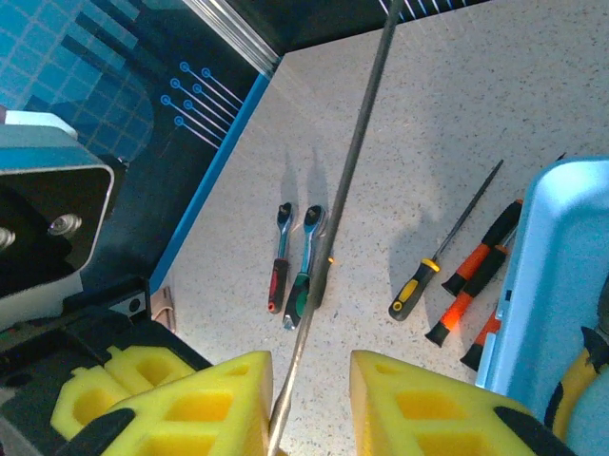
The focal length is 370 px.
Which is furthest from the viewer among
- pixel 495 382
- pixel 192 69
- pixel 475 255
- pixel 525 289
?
pixel 192 69

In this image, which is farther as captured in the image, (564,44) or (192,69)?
(192,69)

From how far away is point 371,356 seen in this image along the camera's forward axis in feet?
0.277

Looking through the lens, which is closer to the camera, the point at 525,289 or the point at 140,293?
the point at 140,293

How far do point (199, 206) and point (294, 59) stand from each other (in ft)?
1.093

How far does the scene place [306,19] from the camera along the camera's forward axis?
63.0 cm

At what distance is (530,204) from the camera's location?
23.2 cm

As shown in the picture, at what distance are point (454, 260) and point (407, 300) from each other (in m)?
0.054

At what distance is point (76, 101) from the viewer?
1.962 feet

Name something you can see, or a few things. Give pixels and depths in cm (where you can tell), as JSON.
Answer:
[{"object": "small yellow-handled screwdriver", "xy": [419, 285], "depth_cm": 32.6}, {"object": "speckled table", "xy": [495, 85], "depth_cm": 37.4}, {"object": "red-handled ratchet", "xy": [279, 275], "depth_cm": 44.5}, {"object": "green-handled ratchet", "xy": [303, 285]}]

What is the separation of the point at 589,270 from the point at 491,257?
0.063 m

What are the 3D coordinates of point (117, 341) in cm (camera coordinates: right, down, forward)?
(-6.3, 3.7, 12.4)

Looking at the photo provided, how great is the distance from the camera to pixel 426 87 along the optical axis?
1.432 ft

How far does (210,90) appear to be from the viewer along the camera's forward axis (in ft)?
2.417

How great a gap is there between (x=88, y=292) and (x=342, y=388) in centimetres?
26.0

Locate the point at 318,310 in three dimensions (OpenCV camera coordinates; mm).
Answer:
(13, 85, 402)

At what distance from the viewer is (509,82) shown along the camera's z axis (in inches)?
14.38

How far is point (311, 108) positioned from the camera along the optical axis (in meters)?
0.582
